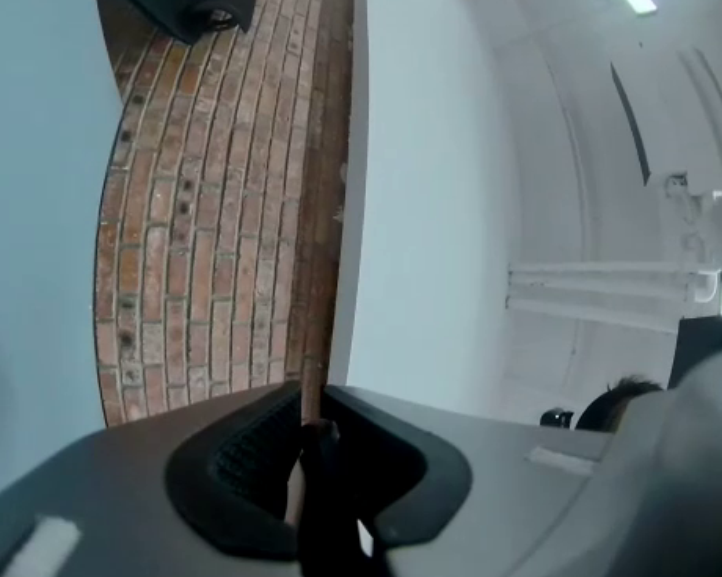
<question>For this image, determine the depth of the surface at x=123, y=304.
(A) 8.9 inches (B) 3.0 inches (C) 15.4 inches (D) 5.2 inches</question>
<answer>C</answer>
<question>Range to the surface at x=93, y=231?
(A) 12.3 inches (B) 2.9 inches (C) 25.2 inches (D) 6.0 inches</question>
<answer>A</answer>
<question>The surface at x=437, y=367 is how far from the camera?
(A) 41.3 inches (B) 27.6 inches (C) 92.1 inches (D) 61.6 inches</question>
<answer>A</answer>
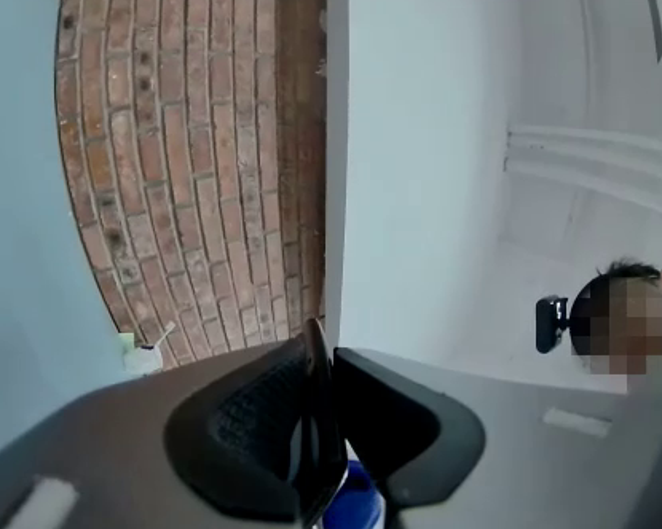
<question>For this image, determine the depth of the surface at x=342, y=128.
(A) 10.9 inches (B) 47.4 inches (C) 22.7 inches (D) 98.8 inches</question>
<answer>C</answer>
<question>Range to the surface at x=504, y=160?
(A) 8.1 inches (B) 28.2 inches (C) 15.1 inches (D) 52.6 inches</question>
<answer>D</answer>
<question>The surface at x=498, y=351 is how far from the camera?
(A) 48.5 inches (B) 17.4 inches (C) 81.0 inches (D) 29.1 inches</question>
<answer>C</answer>
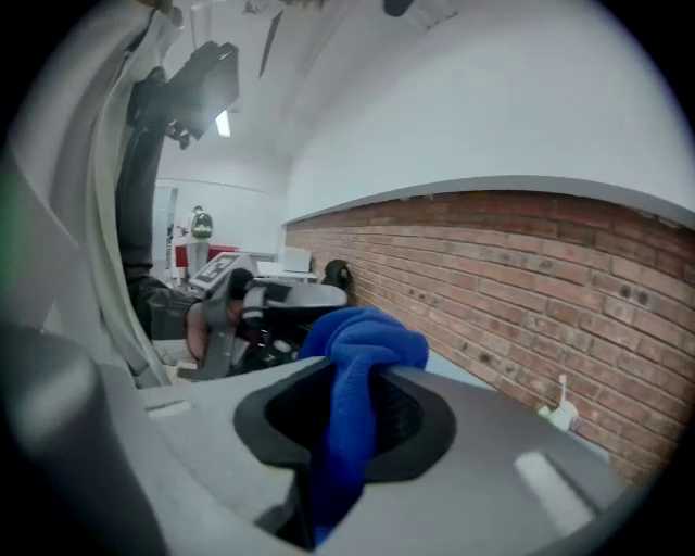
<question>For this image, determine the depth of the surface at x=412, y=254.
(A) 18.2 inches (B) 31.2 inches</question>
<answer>B</answer>
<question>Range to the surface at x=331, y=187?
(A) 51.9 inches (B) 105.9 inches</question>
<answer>A</answer>
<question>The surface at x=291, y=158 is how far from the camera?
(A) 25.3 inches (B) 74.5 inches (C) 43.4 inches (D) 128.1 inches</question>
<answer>D</answer>
